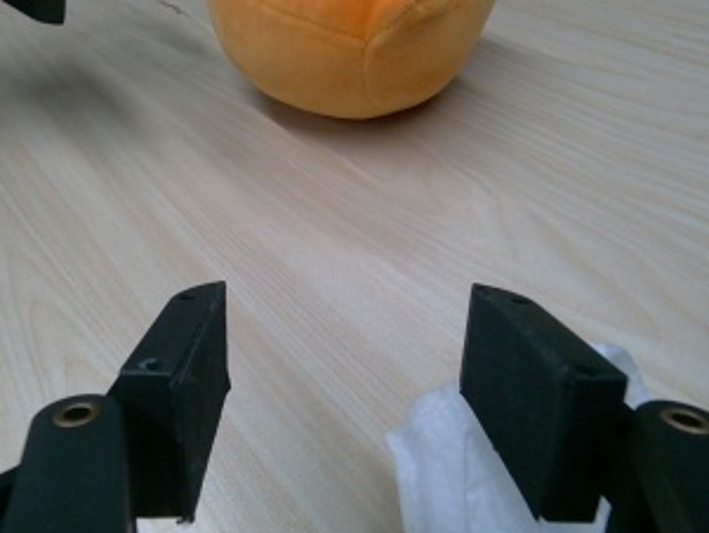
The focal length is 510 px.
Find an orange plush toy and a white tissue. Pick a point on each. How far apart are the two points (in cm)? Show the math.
Orange plush toy: pixel (347, 57), depth ≈ 21.8 cm
White tissue: pixel (472, 527), depth ≈ 12.4 cm
Offset in the image plane ≈ 15.7 cm
Depth offset = 21.8 − 12.4 = 9.4 cm
Total distance = √(offset in the image plane² + depth offset²) = √(15.7² + 9.4²) = 18.3 cm
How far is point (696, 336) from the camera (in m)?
0.173
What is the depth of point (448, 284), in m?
0.202
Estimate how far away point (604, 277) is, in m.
0.193
